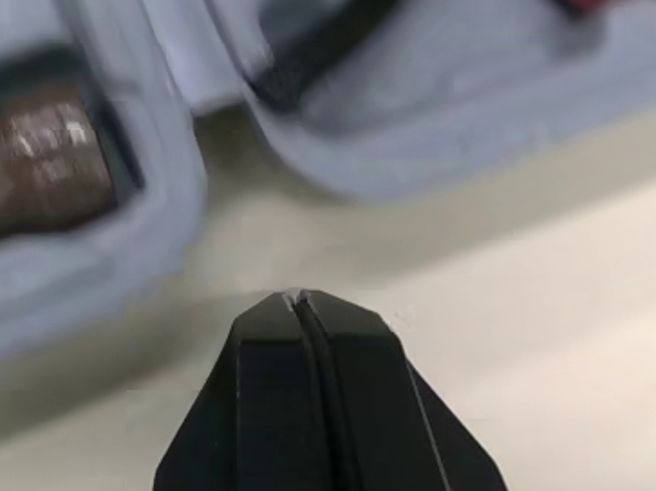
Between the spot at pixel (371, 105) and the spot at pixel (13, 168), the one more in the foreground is the spot at pixel (13, 168).
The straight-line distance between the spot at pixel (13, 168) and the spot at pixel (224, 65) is 2.9 centimeters.
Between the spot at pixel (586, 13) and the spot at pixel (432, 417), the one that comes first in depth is the spot at pixel (432, 417).
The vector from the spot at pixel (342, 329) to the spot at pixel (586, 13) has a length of 6.5 centimeters.
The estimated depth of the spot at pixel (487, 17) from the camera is 10.7 centimeters.
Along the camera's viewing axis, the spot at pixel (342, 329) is 8.4 centimeters out.
